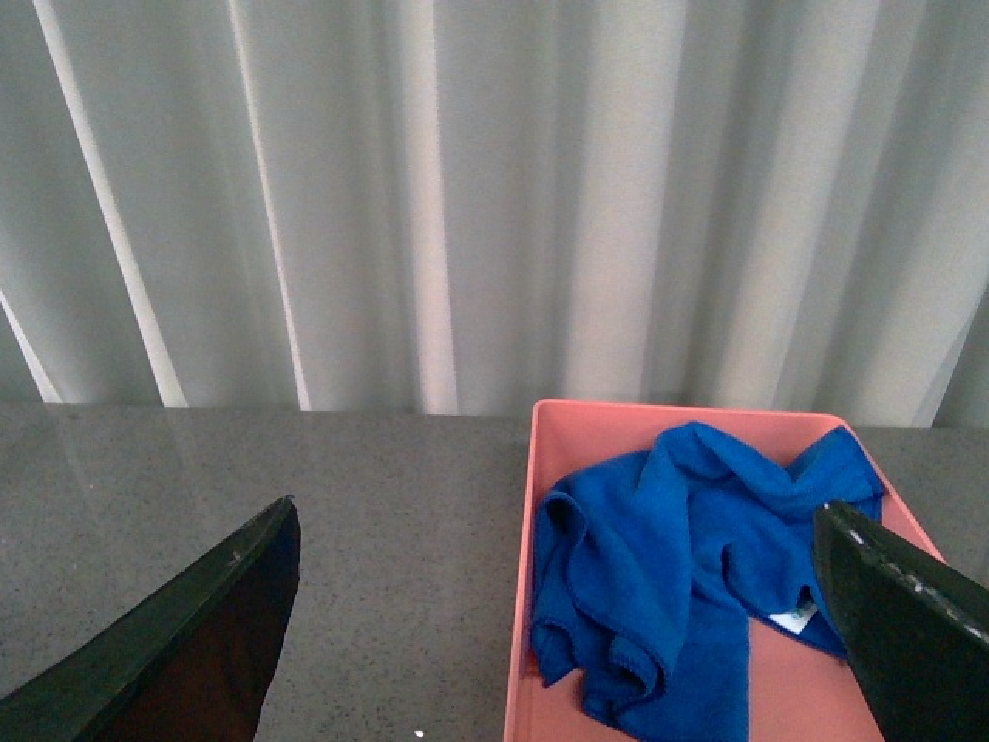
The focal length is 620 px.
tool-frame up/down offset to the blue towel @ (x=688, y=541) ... Down by 24.3 centimetres
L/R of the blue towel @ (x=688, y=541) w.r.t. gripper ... Right
